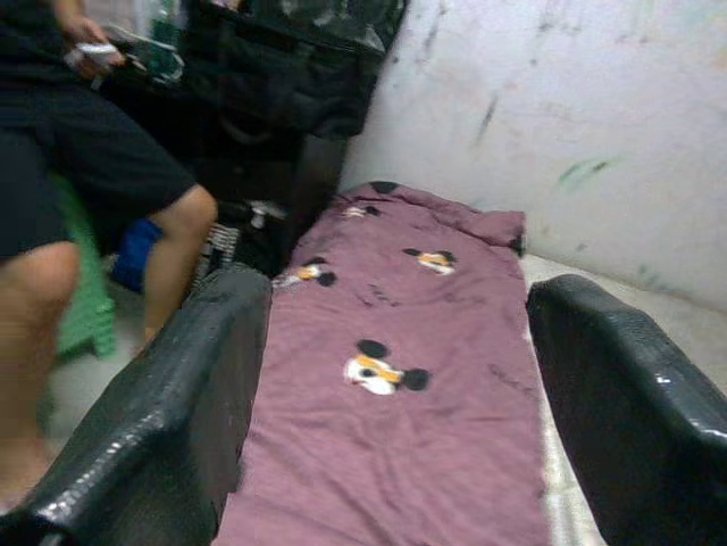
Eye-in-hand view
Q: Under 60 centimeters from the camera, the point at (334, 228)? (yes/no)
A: No
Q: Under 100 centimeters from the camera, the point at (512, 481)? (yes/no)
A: Yes
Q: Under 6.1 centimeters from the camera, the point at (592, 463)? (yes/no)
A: No
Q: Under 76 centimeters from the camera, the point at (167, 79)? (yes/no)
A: No
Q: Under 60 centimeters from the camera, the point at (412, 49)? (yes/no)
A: No
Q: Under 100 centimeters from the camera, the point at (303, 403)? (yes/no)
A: Yes
